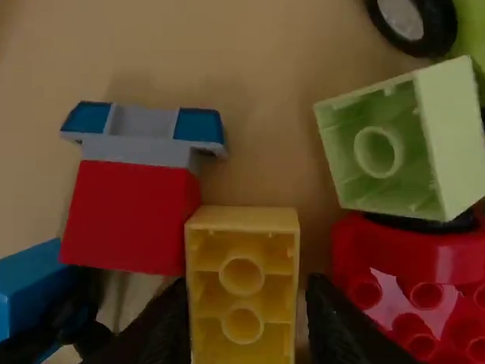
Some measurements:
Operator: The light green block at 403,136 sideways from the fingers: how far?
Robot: For the light green block at 403,136: 0.035 m right.
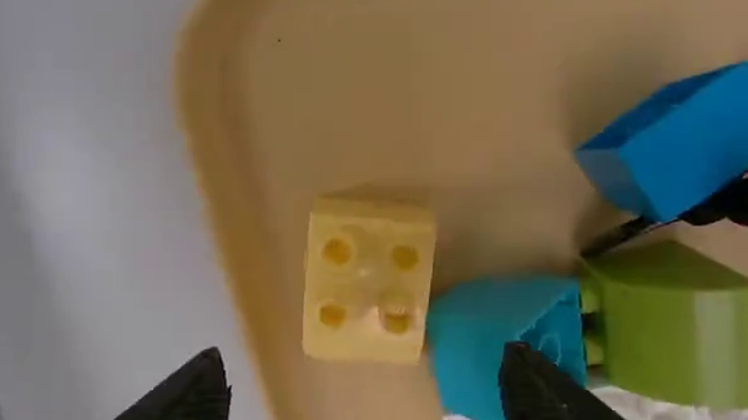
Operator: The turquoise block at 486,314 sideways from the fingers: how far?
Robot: For the turquoise block at 486,314: 0.032 m right.
